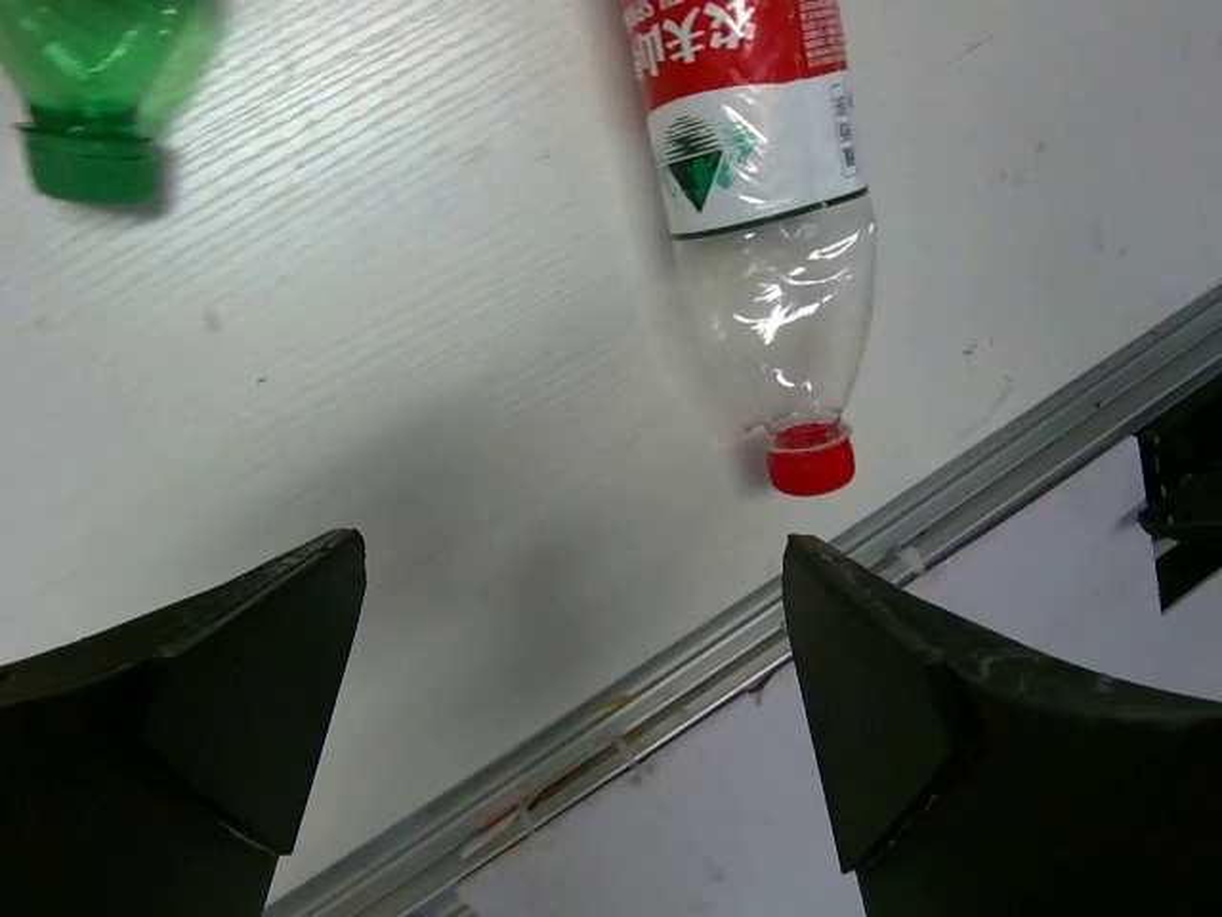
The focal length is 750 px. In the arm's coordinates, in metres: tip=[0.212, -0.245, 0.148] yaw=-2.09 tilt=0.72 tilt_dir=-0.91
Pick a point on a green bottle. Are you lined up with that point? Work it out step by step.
Green bottle: at (96, 86)
Where the gripper would land if it went straight down: (468, 430)
Error right in the picture ≈ -0.100 m
Error up in the picture ≈ 0.104 m
Picture right, in the arm's axes = (cos(yaw), sin(yaw)) = (cos(-2.09), sin(-2.09)) = (-0.496, -0.868)
Picture up, in the arm's axes = (-sin(yaw), cos(yaw)) = (0.868, -0.496)
Move = error right × picture right + error up × picture up = -0.100 × (-0.496, -0.868) + 0.104 × (0.868, -0.496) = (0.140, 0.035) m
Target = tip + move = (0.212, -0.245) + (0.140, 0.035) = (0.352, -0.210) m
Distance to move = √(0.140² + 0.035²) = 0.144 m
Lined up (within 0.02 m)? 0.144 ≥ 0.02, so no
